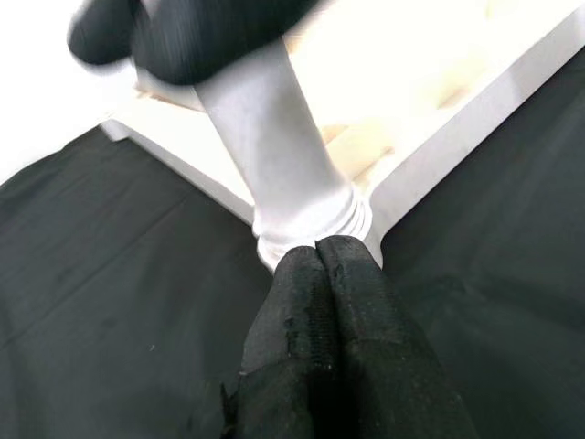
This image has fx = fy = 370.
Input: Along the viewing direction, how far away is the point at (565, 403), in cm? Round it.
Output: About 13 cm.
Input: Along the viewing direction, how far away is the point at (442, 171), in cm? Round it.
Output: About 21 cm.
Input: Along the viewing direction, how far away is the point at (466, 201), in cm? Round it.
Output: About 21 cm.
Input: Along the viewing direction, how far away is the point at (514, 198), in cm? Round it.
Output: About 20 cm.
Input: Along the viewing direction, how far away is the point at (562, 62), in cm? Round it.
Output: About 24 cm.
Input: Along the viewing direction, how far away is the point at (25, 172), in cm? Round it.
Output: About 55 cm.
